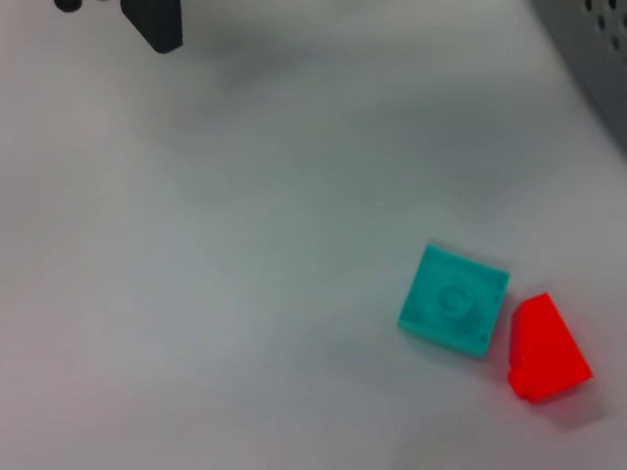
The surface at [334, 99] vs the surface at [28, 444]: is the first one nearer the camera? Nope
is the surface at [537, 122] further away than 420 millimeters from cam Nope
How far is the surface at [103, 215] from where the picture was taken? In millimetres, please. 249
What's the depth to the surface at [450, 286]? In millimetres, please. 224
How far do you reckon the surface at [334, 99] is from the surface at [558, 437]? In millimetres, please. 163
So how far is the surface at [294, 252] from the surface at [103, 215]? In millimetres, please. 82
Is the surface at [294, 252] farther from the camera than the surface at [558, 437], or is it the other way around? surface at [294, 252]
